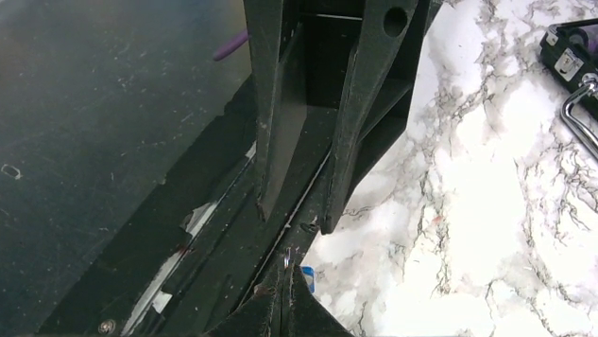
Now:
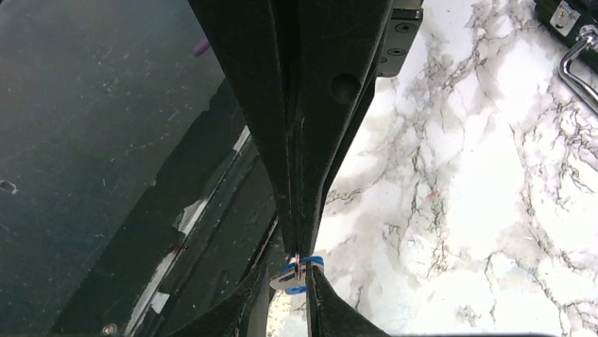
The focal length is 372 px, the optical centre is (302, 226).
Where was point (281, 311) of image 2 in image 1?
hidden
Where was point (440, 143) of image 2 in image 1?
[448, 169]
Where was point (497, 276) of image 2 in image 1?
[497, 303]
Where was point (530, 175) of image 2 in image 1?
[531, 208]
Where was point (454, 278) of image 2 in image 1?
[456, 301]
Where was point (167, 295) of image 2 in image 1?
[170, 296]
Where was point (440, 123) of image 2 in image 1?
[448, 151]
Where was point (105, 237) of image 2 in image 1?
[109, 231]
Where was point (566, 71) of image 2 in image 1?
[567, 113]
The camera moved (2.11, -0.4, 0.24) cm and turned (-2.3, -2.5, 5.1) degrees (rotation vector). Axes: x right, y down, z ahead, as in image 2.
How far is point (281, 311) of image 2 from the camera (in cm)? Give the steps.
In image 1: hidden, so can't triangulate
Depth ≈ 28.4 cm
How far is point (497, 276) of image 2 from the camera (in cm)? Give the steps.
In image 1: (497, 303)
Lens distortion: small
With the camera's turn undone = (497, 303) rotated by (2.3, 2.5, -5.1) degrees = (522, 271)
Parallax in x = 522 - 497 = 25 px
Pixels from centre = 522 - 302 = 220 px
Depth = (focal length * move right - pixels from centre * move ahead) / parallax = (372 * 2.11 - 220 * 0.24) / 25 = (784.92 - 52.8) / 25 = 732.12 / 25 = 29.3 cm
